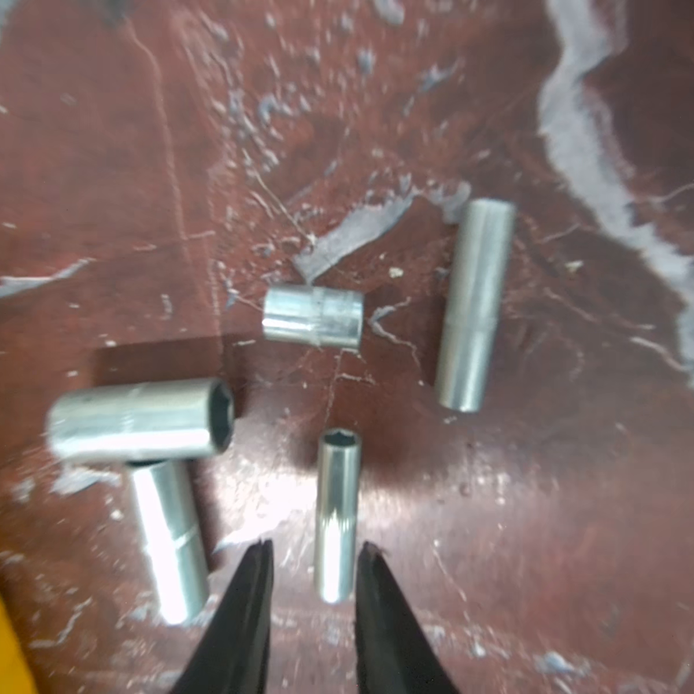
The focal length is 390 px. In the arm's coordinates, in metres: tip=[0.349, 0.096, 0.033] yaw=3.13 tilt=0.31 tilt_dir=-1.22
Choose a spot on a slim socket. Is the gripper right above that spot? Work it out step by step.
Slim socket: at (483, 242)
Going straight down, the gripper lands at: (319, 520)
Gap right in the image ~ 0.037 m
Gap up in the image ~ 0.071 m
Image right, in the arm's axes = (cos(yaw), sin(yaw)) = (cos(3.13), sin(3.13)) = (-1.000, 0.012)
Image up, in the arm's axes = (-sin(yaw), cos(yaw)) = (-0.012, -1.000)
Move = gap right * image right + gap up * image up = 0.037 * (-1.000, 0.012) + 0.071 * (-0.012, -1.000) = (-0.038, -0.071) m
New position = tip + move = (0.349, 0.096) + (-0.038, -0.071) = (0.311, 0.025) m
Length of the move = sqrt((-0.038)**2 + (-0.071)**2) = 0.081 m
Lined up (within 0.02 m)? 0.081 >= 0.02, so no
